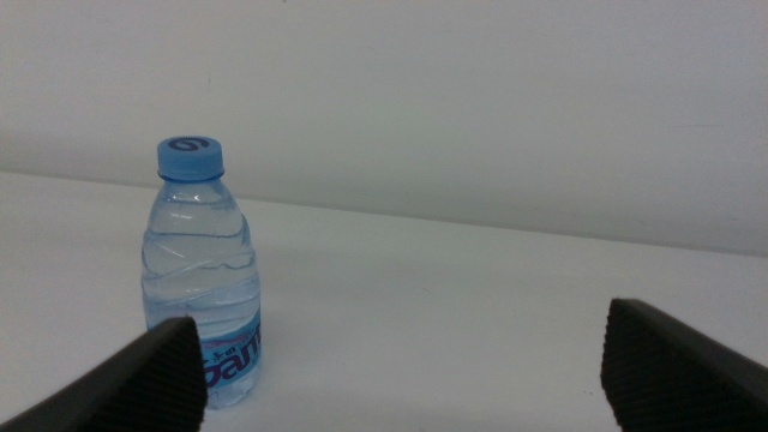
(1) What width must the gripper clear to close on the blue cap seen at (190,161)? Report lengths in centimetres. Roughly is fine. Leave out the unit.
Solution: 3
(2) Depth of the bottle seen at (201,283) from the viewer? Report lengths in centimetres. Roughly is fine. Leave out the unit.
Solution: 29
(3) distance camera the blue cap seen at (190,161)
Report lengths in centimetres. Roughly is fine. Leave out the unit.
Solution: 27
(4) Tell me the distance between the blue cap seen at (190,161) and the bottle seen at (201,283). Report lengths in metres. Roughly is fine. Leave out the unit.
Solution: 0.07
